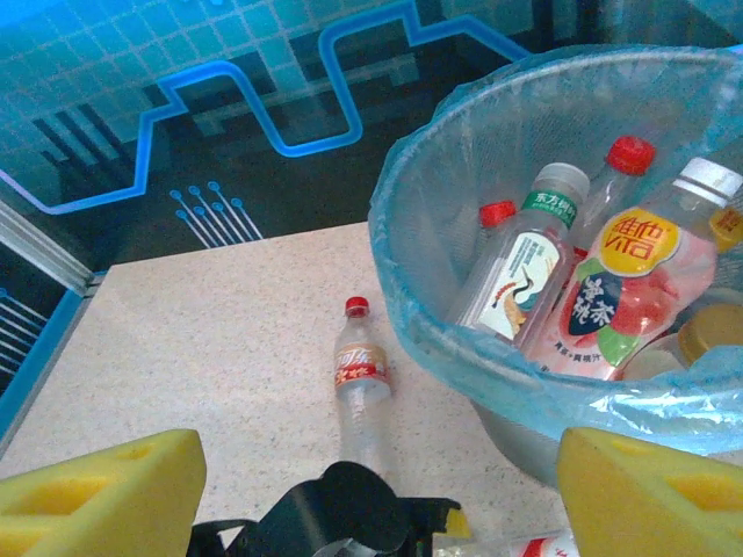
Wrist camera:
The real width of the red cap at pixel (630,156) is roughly 3 centimetres.
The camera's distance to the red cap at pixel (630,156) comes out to 33 centimetres.
